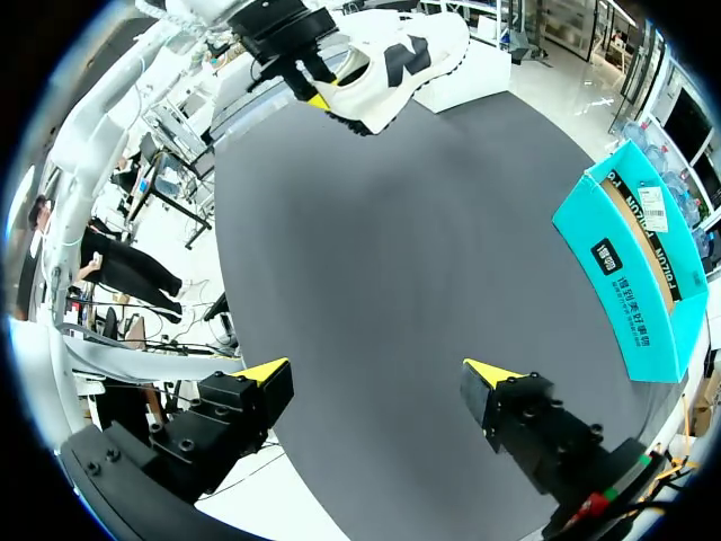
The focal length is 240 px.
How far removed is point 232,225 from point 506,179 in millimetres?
674

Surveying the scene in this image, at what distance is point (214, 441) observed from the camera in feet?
0.140

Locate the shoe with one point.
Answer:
(397, 59)

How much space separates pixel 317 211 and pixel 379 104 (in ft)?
0.900

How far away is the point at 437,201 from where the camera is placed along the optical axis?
16.78 inches

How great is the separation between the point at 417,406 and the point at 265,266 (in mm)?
409

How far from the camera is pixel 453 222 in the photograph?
16.05 inches

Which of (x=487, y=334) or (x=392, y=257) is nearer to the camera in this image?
(x=487, y=334)

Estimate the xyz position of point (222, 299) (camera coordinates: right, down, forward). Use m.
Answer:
(-0.644, 0.091, 0.829)

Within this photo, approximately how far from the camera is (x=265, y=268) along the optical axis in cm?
47.3

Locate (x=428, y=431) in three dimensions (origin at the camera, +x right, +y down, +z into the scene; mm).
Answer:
(83, 250, 320)

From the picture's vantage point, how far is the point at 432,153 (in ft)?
1.513

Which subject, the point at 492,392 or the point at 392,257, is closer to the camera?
the point at 492,392

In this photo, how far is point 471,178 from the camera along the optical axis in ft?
1.392

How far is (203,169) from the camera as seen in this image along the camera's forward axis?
1388 millimetres

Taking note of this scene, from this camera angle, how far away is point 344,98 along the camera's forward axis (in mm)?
237

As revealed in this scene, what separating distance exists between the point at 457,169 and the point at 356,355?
1.354ft

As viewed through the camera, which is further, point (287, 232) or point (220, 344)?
point (220, 344)
